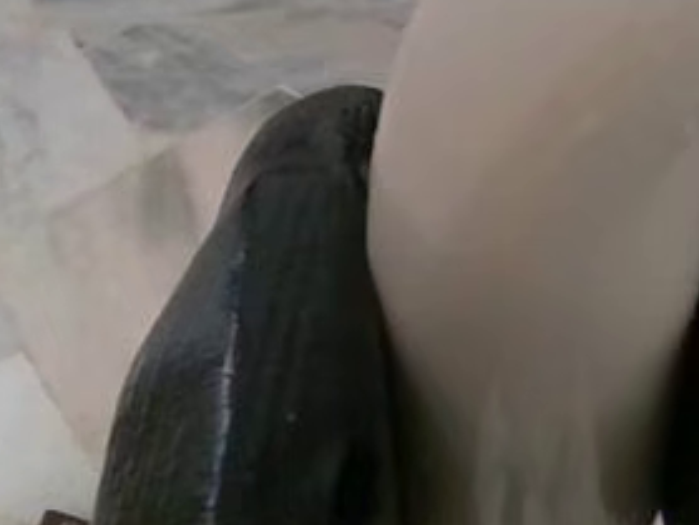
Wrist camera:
At what distance from the camera does the surface at <629, 508> appear? In millimetres, please. Reply in plain English. Roughly 77 mm.
I need to know: is the surface at <582, 400> nearer the camera than the surface at <81, 13> is? yep
Find which of the surface at <509, 380> and the surface at <13, 31> lies farther from the camera. Reply in plain English. The surface at <13, 31>.
What's the straight distance from the surface at <81, 13> over to the surface at <582, 400>? In millimetres, please. Reply in plain English. I get 1280 mm.
What is the distance between the surface at <13, 31> and the surface at <509, 380>, measured point to point? In millimetres, please. Reply in plain English. approx 1268 mm
